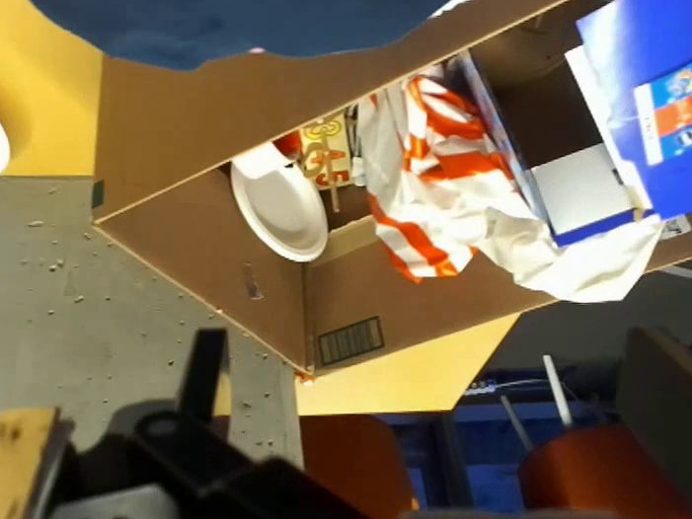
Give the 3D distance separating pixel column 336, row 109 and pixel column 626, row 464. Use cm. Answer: 271.2 centimetres.
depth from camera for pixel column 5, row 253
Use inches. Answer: 31.5 inches.
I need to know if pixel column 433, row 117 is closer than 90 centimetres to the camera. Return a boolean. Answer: True
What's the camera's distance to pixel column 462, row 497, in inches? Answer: 130.3 inches.
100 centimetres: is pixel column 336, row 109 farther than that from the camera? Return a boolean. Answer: False
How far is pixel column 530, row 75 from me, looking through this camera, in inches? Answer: 26.6 inches.
